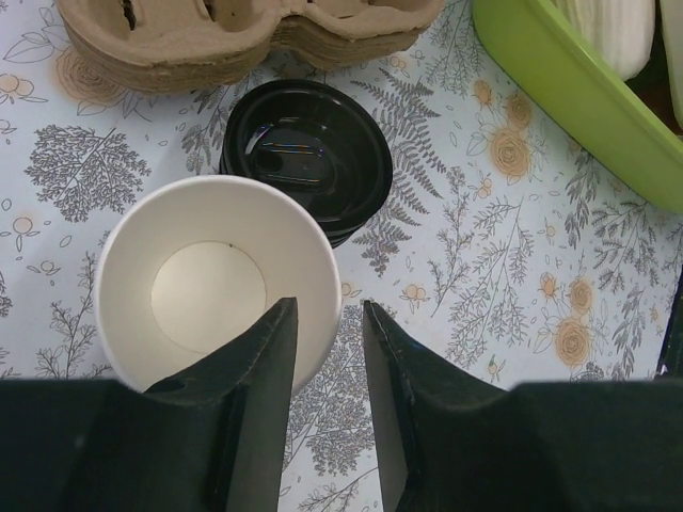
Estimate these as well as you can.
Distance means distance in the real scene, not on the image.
dist the point at (83,438) to the point at (619,195): 48 centimetres
the point at (506,25)/the point at (83,438) farther from lens: The point at (506,25)
the point at (619,195) or the point at (160,304) farther away: The point at (619,195)
far object the point at (378,226) vs the point at (607,368): The point at (607,368)
the point at (350,280) depth: 29 centimetres
